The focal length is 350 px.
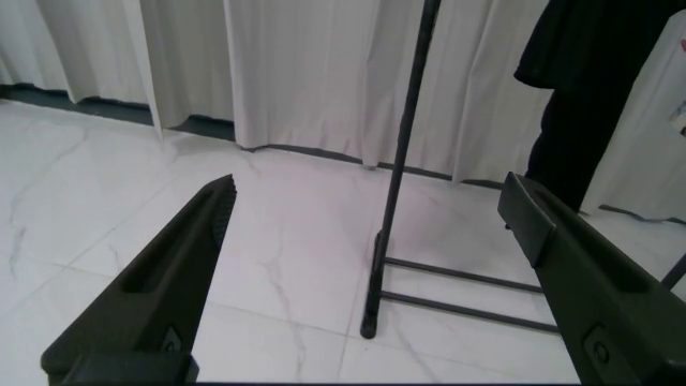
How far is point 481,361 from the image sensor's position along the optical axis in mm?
867

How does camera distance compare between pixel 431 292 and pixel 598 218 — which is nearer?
pixel 431 292

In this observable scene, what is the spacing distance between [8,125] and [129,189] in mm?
873

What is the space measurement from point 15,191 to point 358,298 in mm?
1259

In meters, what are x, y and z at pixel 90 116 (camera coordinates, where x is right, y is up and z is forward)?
(-1.284, 0.403, 1.751)

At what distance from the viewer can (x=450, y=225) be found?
133.2cm

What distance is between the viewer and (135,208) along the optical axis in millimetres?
1207

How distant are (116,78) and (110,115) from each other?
190 millimetres

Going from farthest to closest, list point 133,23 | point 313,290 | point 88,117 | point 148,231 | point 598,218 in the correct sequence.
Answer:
1. point 88,117
2. point 598,218
3. point 133,23
4. point 148,231
5. point 313,290

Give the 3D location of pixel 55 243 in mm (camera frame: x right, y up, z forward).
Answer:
(-861, -144, 1028)

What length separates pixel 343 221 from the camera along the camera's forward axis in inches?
50.52

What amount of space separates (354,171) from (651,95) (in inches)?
44.59

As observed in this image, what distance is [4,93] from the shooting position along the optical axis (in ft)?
5.974

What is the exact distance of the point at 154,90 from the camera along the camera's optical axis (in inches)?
56.29

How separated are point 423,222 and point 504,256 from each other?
0.300 metres

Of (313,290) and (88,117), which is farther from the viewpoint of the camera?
(88,117)

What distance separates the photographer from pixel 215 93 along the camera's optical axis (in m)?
1.649

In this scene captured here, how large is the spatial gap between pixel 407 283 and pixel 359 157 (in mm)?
724

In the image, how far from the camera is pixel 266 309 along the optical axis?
0.931 metres

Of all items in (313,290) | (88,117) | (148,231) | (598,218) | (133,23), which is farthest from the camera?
(88,117)

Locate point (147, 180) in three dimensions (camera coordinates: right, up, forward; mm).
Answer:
(-765, 58, 1354)

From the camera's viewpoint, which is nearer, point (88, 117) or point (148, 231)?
point (148, 231)

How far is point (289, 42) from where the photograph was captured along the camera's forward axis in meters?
1.422
